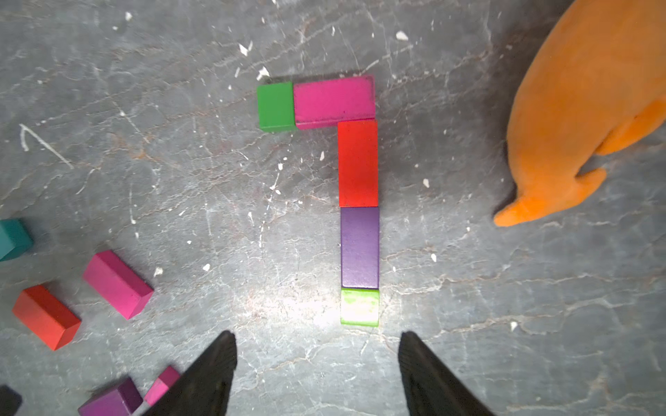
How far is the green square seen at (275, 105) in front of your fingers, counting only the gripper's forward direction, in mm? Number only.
131
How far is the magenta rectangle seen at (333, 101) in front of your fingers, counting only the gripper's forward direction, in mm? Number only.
126
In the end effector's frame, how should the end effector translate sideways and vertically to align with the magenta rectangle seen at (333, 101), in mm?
right by 7, up by 76
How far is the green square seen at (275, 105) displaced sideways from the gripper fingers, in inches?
left by 1.5
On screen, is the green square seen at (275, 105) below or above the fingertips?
above
